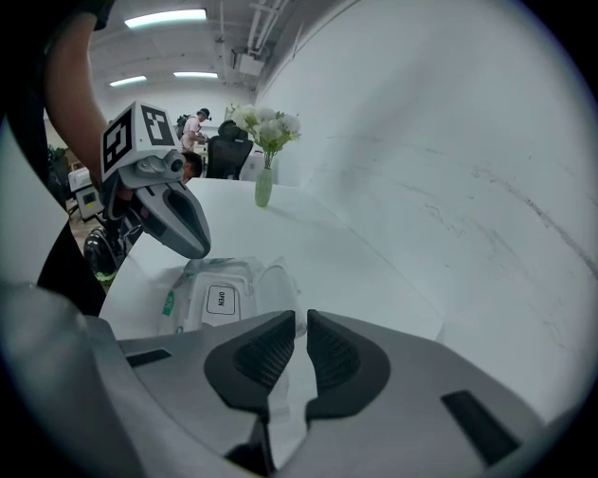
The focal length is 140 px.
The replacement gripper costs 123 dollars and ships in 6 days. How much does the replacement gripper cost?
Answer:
123 dollars
how far is the point at <372, 263> from the point at <338, 313> in real life
(Unit: centimeters) No need to be exact.
Answer:
approx. 22 cm
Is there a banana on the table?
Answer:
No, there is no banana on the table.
What is the direct line distance between the point at <408, 126> and the pack at pixel <213, 297>? (Unit: centimeters) No need to be exact.
Answer:
approx. 60 cm
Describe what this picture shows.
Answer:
A wide-angle view from a gripper shows a white table with a package marked OPEN, a vase of white flowers and another hand-held gripper, with people in the room behind.
Which is nearer to the camera, would you say: the point at <308, 212> or the point at <390, 256>?
Answer:
the point at <390, 256>
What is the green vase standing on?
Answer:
The white table
Give me the depth of the pack at pixel <213, 297>. (Unit: centimeters) No need to be exact.
Answer:
approx. 14 cm
